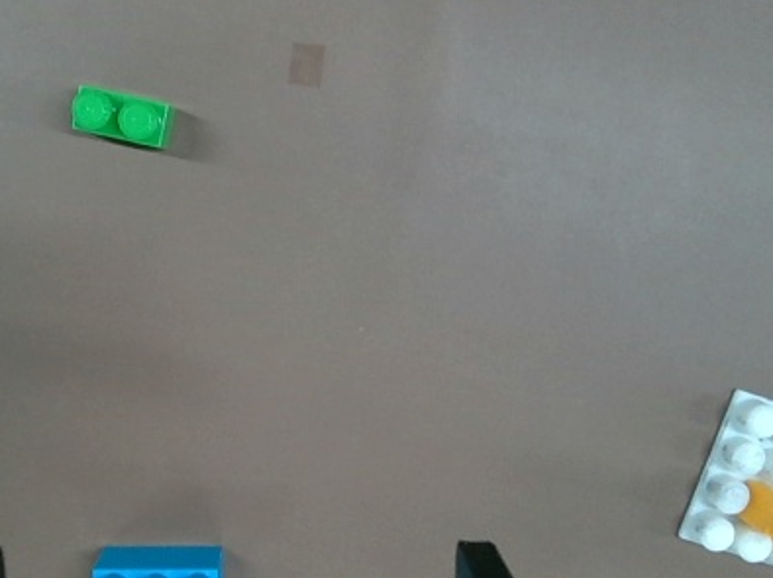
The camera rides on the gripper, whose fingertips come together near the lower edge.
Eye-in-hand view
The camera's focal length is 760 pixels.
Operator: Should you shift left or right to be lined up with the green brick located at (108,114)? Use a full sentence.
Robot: To center on the green brick located at (108,114), the arm must translate left.
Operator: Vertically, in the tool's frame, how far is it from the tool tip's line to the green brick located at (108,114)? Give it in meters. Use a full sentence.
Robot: To bring the jaws onto the green brick located at (108,114) vertically in the wrist view, the gripper should travel 0.136 m up.
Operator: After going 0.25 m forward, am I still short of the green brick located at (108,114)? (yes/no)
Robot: Yes.
